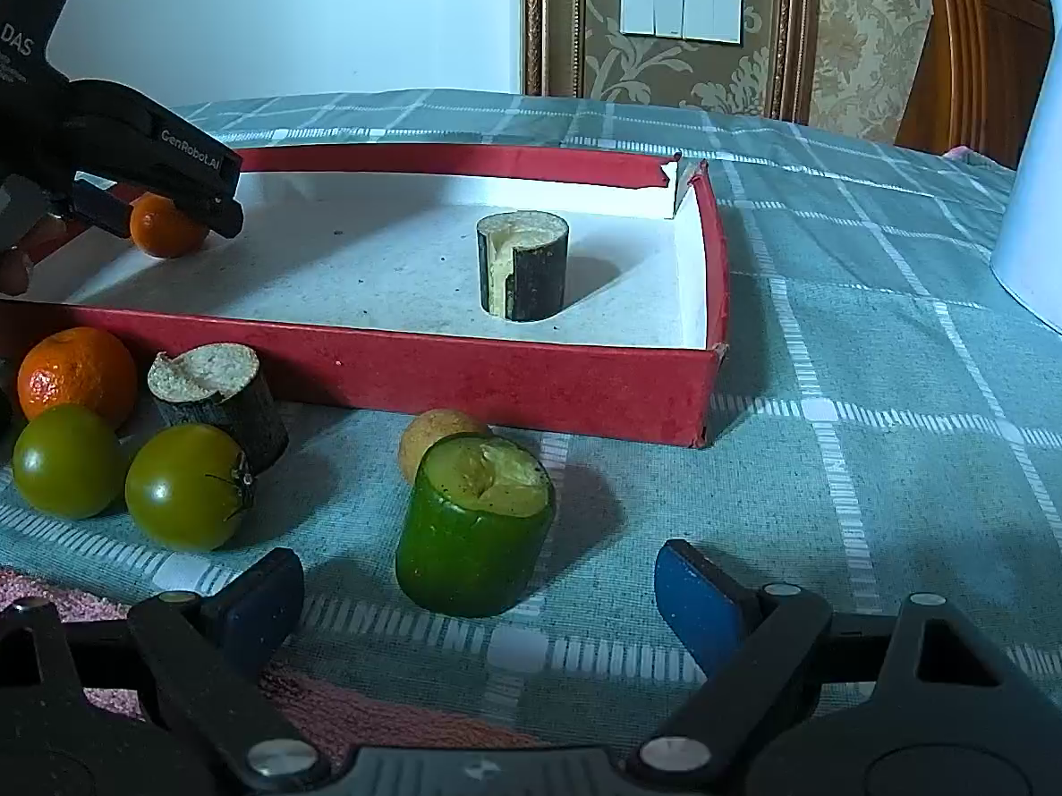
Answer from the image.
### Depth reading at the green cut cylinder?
5.7 inches

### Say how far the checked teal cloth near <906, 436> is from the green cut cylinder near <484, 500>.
6.4 inches

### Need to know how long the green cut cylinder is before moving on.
1.7 inches

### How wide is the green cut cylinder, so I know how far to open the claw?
1.2 inches

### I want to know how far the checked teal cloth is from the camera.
8.0 inches

